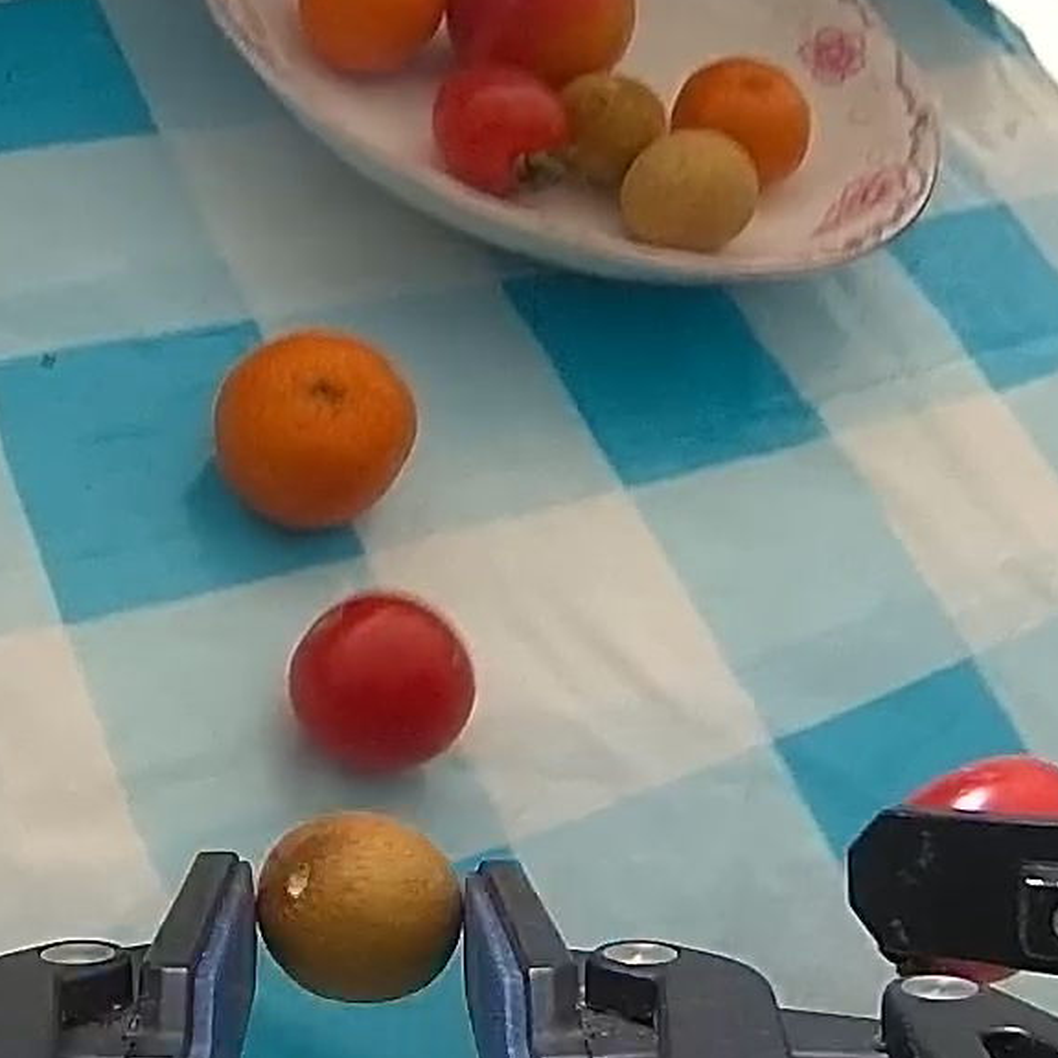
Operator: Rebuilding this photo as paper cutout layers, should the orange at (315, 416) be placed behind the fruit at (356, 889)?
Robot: yes
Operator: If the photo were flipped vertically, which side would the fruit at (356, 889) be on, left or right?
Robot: left
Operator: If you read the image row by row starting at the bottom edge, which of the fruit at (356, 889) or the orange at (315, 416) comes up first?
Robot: the fruit
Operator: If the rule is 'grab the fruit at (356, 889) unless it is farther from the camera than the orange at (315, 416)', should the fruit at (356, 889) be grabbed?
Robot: yes
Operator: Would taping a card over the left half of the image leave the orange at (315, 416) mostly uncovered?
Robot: no
